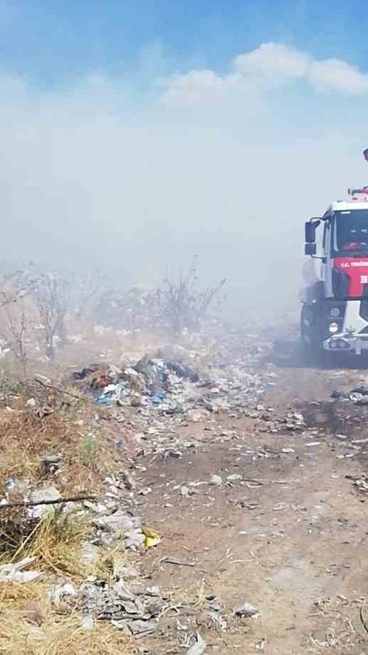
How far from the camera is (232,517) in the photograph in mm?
4799

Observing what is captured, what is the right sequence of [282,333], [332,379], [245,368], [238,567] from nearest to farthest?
[238,567], [332,379], [245,368], [282,333]

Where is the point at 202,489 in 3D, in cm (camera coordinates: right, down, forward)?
(18, 159, 549)

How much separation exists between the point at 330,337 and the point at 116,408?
181 inches

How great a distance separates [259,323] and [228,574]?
17.3 m

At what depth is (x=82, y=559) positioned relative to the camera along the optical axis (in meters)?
3.89

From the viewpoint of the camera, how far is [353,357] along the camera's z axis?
451 inches

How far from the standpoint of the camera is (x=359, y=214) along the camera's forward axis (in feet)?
34.5

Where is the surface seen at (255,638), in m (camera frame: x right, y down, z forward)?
(0.41, 1.80, 3.10)

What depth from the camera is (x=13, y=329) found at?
37.1 feet

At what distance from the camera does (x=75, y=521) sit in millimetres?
4174

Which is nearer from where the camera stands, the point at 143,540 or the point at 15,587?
the point at 15,587

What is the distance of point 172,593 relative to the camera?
142 inches

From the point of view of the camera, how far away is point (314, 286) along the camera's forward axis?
12.0 meters

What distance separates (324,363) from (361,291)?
6.29 ft

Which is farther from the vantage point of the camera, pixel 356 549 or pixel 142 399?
pixel 142 399

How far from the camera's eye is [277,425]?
294 inches

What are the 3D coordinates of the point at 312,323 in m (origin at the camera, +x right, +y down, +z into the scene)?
(2.70, -0.06, 11.96)

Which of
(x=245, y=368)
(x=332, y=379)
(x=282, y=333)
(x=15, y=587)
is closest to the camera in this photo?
(x=15, y=587)

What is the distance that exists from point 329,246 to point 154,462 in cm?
622

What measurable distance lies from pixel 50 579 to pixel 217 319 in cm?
1783

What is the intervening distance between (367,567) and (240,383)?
6669mm
